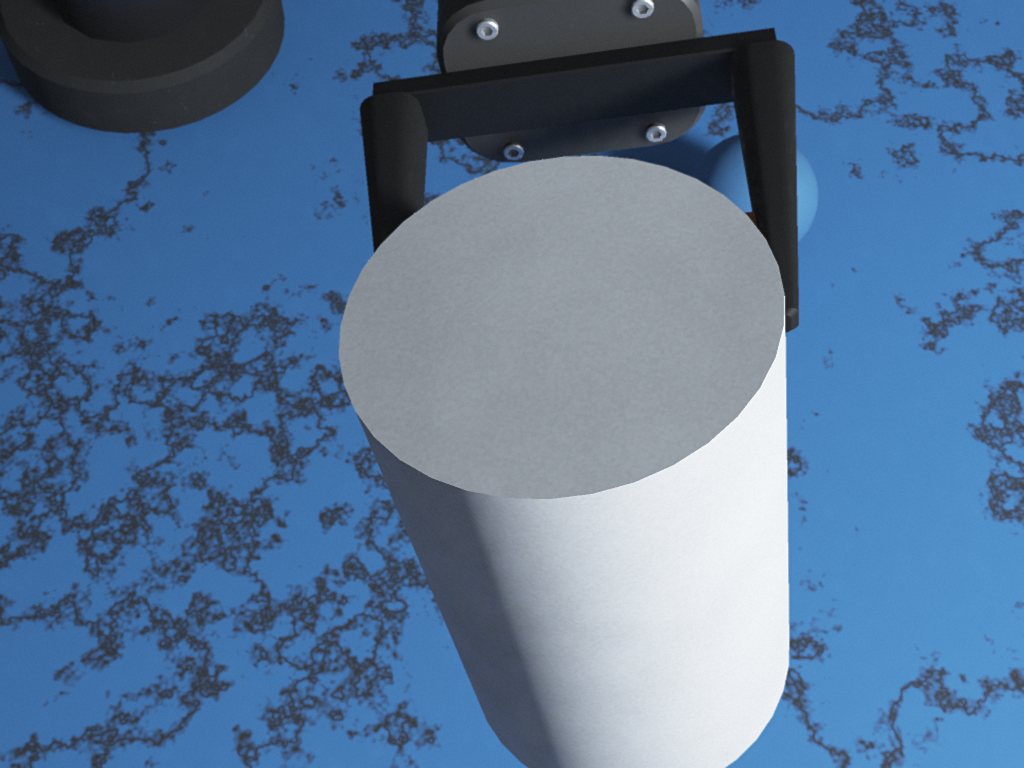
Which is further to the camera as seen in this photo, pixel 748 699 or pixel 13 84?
pixel 13 84

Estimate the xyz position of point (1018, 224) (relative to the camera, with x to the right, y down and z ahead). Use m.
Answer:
(0.235, -0.074, 0.631)

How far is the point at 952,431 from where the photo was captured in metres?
0.573

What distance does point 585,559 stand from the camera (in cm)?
19.0

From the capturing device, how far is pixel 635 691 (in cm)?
22.3

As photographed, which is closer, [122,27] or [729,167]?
[729,167]

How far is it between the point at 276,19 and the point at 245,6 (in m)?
0.020

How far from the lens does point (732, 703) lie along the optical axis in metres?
0.242

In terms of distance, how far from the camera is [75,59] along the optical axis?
63.3 centimetres

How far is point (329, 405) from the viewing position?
577 mm

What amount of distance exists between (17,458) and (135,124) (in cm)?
17.6

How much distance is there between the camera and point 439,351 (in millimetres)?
197

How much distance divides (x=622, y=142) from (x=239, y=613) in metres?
0.284

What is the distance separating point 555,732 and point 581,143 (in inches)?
5.75

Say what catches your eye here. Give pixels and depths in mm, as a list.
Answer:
- mug (589, 453): 182 mm

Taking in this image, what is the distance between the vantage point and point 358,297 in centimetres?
20.6

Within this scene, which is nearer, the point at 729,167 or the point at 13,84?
the point at 729,167

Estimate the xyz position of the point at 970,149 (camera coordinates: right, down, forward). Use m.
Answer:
(0.220, -0.113, 0.654)
